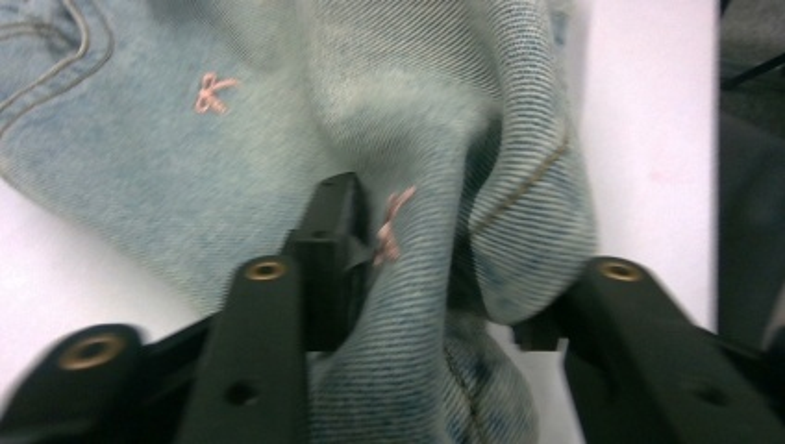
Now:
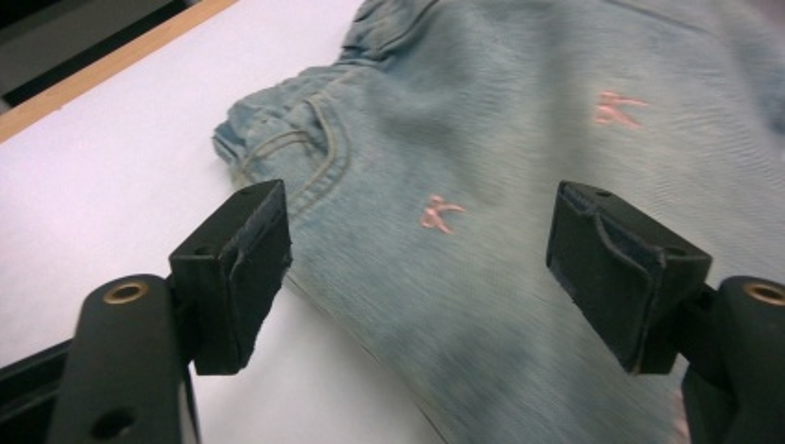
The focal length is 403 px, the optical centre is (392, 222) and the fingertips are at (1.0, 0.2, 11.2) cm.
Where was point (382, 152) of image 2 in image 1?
[156, 42]
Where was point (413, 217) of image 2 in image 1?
[187, 104]
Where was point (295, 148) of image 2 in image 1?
[28, 41]
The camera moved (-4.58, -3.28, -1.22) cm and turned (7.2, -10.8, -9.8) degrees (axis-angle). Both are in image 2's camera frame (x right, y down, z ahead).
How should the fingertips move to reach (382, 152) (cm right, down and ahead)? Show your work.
Same point in image 1: (156, 42)
Lens distortion: small
Corrected for the turn = (156, 42) rotated by (-7.2, 10.8, 9.8) degrees = (282, 84)
Shift in x = 282 − 382 = -100 px
Pixels from centre = 282 − 392 = -110 px
Depth = (focal length × move right − pixels from centre × move ahead) / shift = (403 × (-4.58) − (-110) × (-1.22)) / (-100) = (-1845.74 − 134.2) / (-100) = -1979.94 / (-100) = 19.8 cm
Right of the camera = (x − centre x) × depth / focal length = (382 − 392) × 19.8 / 403 = -0.5 cm
Down from the camera = (y − centre y) × depth / focal length = (152 − 222) × 19.8 / 403 = -3.4 cm
Offset = (right, down, depth) − fingertips = (-0.5, -3.4, 19.8) − (1.0, 0.2, 11.2) = (-1.5, -3.6, 8.6) cm
Between the fingers? no
